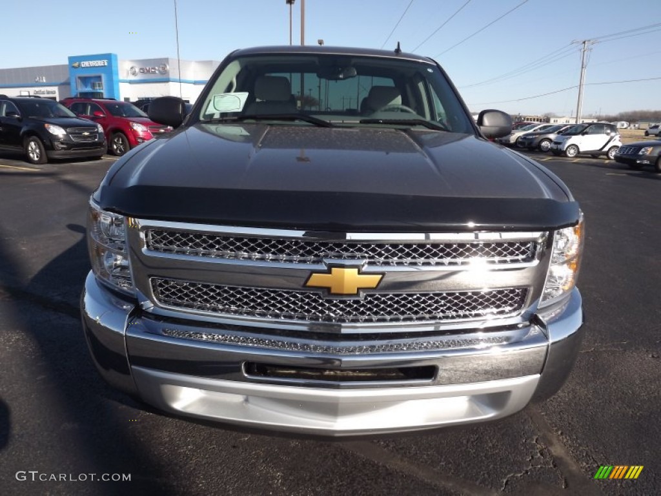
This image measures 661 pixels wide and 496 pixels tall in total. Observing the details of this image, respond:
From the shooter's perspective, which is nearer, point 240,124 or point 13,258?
point 240,124

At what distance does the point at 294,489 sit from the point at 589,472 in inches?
52.6

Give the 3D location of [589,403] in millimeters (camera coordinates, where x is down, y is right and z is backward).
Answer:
(875, 1462, -2721)

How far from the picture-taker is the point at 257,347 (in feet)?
5.54

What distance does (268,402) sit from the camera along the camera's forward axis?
1734mm

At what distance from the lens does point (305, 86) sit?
3.28 metres

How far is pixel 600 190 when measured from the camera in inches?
452

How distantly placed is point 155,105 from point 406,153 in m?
2.05

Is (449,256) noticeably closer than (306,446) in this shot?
Yes

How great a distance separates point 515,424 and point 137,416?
77.0 inches

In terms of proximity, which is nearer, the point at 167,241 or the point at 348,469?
the point at 167,241

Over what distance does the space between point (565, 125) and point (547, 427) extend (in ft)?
92.1

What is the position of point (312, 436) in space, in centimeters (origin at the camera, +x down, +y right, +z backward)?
(69, -6, -176)

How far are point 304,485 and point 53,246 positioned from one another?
4.51 metres

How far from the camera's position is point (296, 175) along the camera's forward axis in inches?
71.2

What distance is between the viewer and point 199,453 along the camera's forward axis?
222 cm

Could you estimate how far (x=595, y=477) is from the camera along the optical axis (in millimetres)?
2158

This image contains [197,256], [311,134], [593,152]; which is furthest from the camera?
[593,152]

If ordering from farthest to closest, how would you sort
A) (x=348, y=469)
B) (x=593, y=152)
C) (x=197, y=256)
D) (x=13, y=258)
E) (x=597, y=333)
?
(x=593, y=152) → (x=13, y=258) → (x=597, y=333) → (x=348, y=469) → (x=197, y=256)

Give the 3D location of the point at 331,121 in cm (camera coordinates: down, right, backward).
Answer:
(-78, 1, -296)

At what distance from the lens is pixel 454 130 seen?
9.87ft

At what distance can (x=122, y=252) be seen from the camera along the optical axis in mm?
1802

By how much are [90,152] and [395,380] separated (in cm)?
1307
